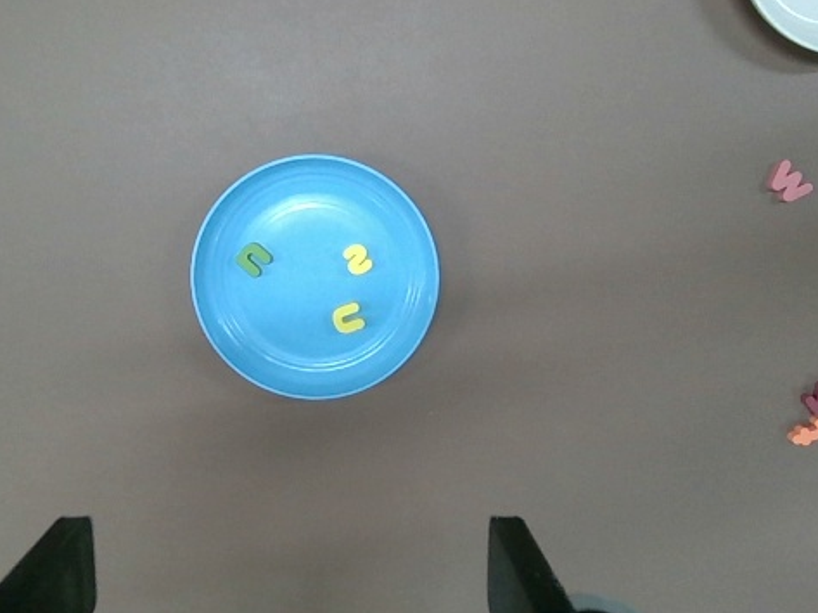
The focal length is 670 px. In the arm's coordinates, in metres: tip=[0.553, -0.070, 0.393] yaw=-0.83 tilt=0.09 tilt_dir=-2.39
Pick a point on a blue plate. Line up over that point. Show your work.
Blue plate: pixel (313, 257)
Where the gripper would land: (322, 268)
Offset right in the image ≈ -0.008 m
Offset up in the image ≈ 0.010 m
Image right, in the arm's axes = (cos(yaw), sin(yaw)) = (cos(-0.83), sin(-0.83)) = (0.675, -0.738)
Image up, in the arm's axes = (-sin(yaw), cos(yaw)) = (0.738, 0.675)
Move = offset right × image right + offset up × image up = -0.008 × (0.675, -0.738) + 0.010 × (0.738, 0.675) = (0.002, 0.013) m
Target = tip + move = (0.553, -0.070) + (0.002, 0.013) = (0.555, -0.057) m
Distance to move = √(0.002² + 0.013²) = 0.013 m
Lined up to begin with (within 0.02 m)? 0.013 < 0.02, so yes
